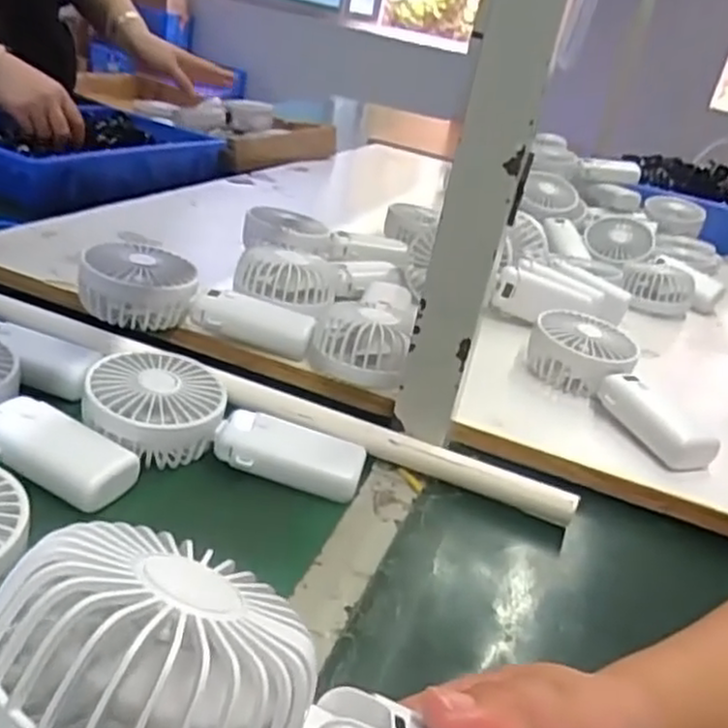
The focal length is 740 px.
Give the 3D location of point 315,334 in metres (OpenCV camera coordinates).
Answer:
(-0.036, -0.022, 0.544)

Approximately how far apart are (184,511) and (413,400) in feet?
0.53

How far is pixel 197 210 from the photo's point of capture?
2.846ft

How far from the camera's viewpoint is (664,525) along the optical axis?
19.36 inches

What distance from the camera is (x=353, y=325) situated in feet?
1.76

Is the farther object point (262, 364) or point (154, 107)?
point (154, 107)

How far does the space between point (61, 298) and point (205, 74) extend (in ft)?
2.23

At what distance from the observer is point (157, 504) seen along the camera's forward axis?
435mm

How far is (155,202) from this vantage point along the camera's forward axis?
82.8cm

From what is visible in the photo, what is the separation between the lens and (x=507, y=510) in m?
0.48

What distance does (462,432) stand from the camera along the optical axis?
0.52 metres

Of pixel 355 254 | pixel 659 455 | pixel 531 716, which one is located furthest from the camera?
pixel 355 254

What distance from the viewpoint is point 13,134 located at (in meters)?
0.97

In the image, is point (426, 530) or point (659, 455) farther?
point (659, 455)

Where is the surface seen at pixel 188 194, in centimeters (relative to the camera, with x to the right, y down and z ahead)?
(-21.5, -20.8, 90.1)

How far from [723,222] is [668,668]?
3.221 ft

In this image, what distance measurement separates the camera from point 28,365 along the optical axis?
0.50 m

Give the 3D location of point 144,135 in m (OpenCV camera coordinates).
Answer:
(-0.327, -0.341, 1.095)

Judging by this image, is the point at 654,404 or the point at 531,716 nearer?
the point at 531,716

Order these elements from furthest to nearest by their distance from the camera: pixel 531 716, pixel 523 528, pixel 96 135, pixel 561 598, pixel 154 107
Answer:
pixel 154 107
pixel 96 135
pixel 523 528
pixel 561 598
pixel 531 716

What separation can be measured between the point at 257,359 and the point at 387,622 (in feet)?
0.83

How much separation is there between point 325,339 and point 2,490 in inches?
9.80

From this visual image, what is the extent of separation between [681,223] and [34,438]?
934 millimetres
